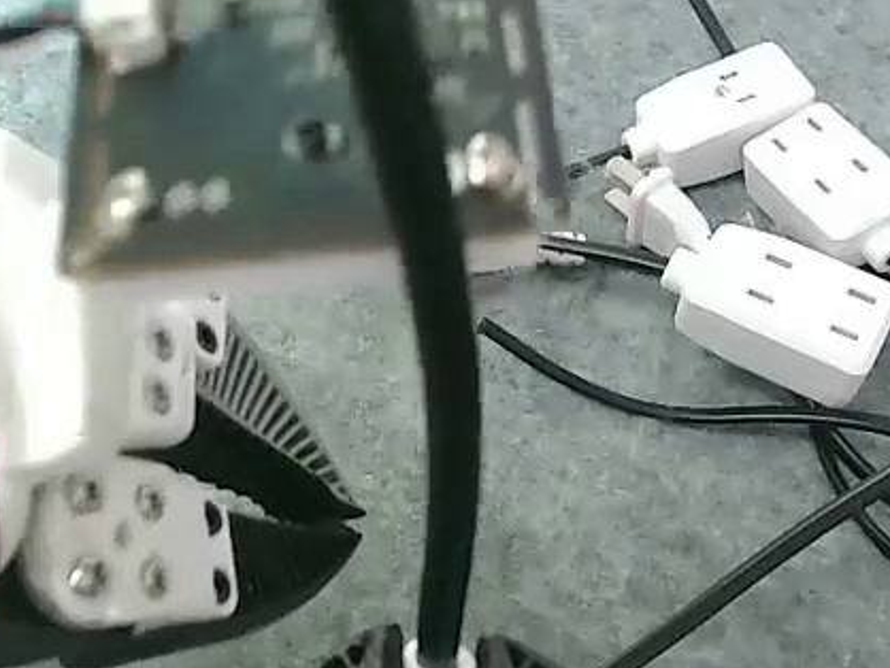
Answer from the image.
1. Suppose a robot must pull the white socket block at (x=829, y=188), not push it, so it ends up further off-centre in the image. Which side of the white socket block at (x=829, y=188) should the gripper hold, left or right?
right
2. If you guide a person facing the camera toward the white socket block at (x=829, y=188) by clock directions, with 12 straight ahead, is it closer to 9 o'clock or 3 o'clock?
9 o'clock
